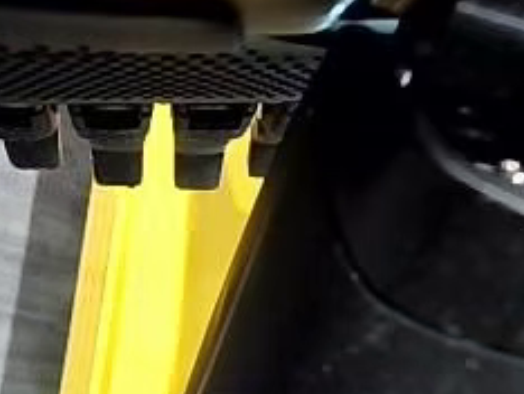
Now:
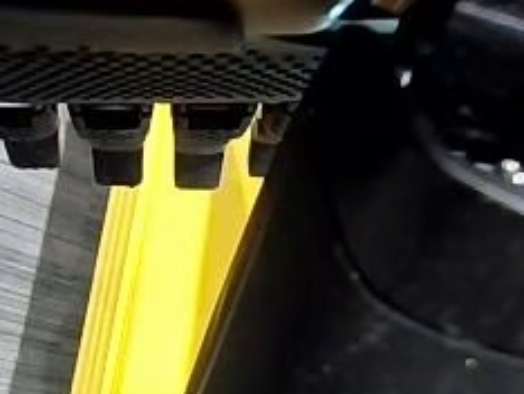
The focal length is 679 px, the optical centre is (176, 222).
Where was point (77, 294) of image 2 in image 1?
[66, 274]
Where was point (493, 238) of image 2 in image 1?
on the gripper
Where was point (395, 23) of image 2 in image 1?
on the gripper
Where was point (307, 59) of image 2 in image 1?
on the gripper
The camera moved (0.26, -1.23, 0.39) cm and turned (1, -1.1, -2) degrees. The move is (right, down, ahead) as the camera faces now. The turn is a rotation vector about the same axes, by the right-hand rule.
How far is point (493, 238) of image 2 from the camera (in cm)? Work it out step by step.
Match in image 1: it moves with the camera, so can't triangulate
Estimated depth ≈ 4.9 cm
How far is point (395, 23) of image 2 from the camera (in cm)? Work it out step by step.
Match in image 1: it moves with the camera, so can't triangulate
Estimated depth ≈ 5.8 cm
